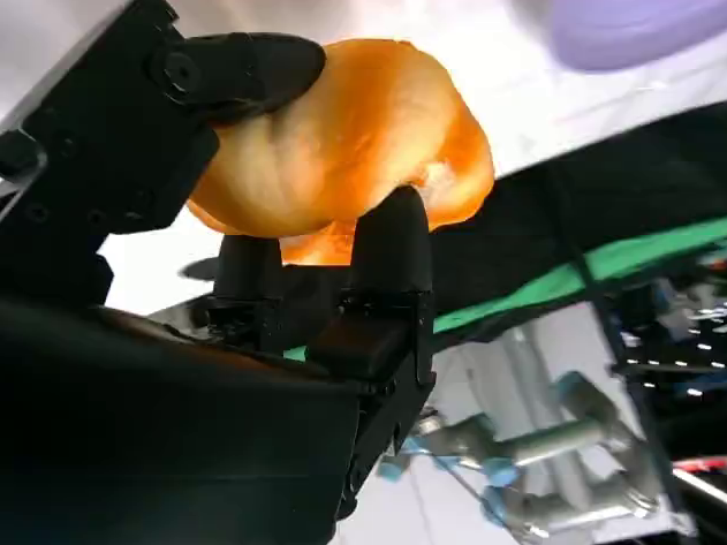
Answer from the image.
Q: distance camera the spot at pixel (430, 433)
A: 114.2 centimeters.
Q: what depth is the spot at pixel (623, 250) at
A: Depth: 77.1 centimeters.
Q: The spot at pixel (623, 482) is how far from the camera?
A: It's 132.7 centimeters away.
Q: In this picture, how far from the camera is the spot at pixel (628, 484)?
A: The camera is 131.6 centimeters from the spot at pixel (628, 484).
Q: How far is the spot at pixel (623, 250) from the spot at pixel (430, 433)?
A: The distance is about 64.5 centimeters.
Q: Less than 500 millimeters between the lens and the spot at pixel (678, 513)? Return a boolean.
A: false
